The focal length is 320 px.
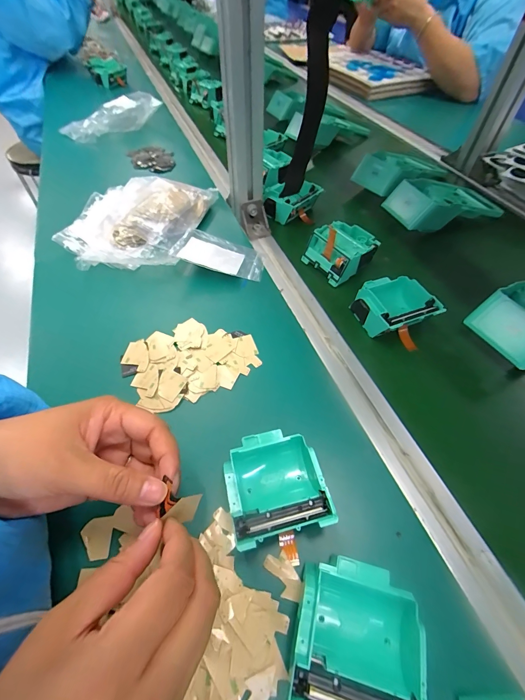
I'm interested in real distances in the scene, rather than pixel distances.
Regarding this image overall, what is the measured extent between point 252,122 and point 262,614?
0.503 meters

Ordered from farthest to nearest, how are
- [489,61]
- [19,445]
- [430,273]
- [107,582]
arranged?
[489,61]
[430,273]
[19,445]
[107,582]

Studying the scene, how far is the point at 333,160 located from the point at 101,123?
514 mm

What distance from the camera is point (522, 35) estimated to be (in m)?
0.473

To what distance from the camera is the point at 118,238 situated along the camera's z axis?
0.460m

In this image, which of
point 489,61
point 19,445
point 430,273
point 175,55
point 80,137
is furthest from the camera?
point 175,55

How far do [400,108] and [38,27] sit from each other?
107.6 centimetres

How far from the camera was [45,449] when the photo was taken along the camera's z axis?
0.187 metres

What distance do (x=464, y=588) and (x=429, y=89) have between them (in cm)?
112.8

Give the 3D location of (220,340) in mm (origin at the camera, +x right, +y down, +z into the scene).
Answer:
(-48, -11, 363)

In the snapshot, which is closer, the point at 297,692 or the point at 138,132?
the point at 297,692

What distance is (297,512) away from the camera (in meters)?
0.232

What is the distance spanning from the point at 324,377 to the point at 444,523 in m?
0.158

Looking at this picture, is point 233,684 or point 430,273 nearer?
point 233,684

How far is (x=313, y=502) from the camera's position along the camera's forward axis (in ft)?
0.782

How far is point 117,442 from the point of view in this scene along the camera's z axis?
22.4 cm

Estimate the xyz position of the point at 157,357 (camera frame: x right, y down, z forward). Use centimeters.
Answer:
(-11.4, 0.8, 34.8)

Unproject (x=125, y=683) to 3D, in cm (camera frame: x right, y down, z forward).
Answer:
(-5.3, 12.9, 12.3)

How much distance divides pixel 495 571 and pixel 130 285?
1.554 ft

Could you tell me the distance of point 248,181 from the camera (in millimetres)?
460

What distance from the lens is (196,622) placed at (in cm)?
15.3

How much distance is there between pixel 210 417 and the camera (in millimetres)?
314
